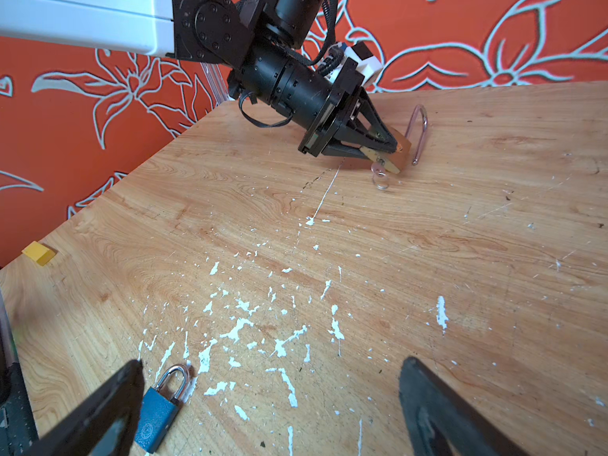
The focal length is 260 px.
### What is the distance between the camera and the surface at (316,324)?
I'd say 261 millimeters.

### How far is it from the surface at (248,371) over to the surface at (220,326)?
roughly 60 millimeters

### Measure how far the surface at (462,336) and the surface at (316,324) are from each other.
Somewhere around 117 millimeters.

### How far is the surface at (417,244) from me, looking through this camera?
Around 298 millimeters.

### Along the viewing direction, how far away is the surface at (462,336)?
The camera is 230 millimeters from the surface at (462,336).

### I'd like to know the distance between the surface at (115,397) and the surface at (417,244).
Somewhere around 286 millimeters.

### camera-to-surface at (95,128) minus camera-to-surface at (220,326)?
About 319 millimeters further away.

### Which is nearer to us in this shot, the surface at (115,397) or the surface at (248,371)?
Going with the surface at (115,397).

